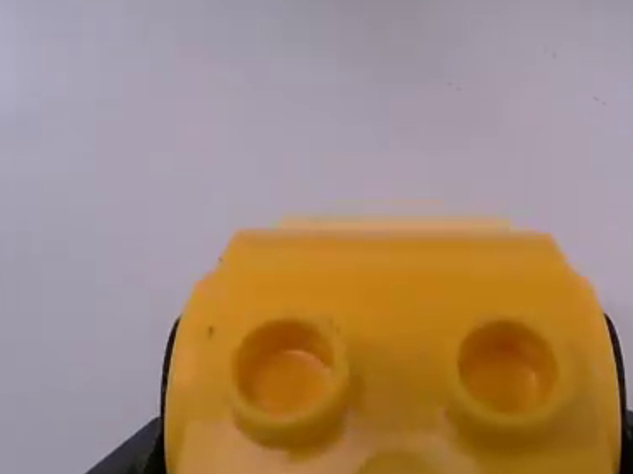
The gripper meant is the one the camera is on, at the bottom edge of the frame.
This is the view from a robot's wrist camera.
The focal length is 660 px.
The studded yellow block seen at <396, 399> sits 3 cm from the gripper's fingertips.
